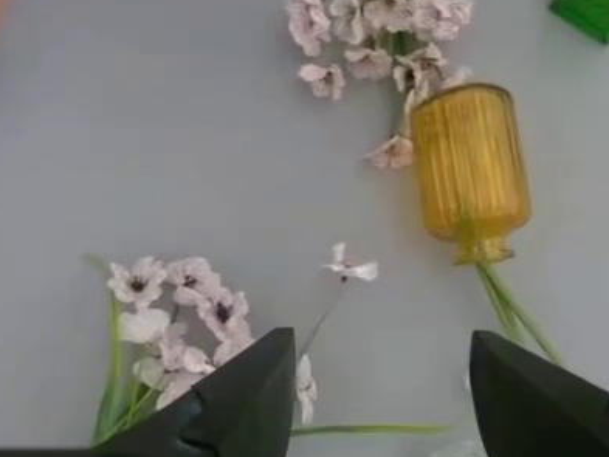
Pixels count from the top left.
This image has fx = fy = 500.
If a gradient fades the image to black at its top edge, which of the green vase located at (602, 3) or the yellow vase located at (464, 124) would be dimmed more? the green vase
Using column numbers that increase to the right, is the column of the yellow vase located at (464, 124) the smaller number compared with the green vase located at (602, 3)? yes
To move the green vase located at (602, 3) onto the spot of the yellow vase located at (464, 124) by the shortest path, which way does it go in the image, left or right? left
If you spun the picture half a turn, which of the green vase located at (602, 3) or the yellow vase located at (464, 124) would sit lower in the frame? the green vase
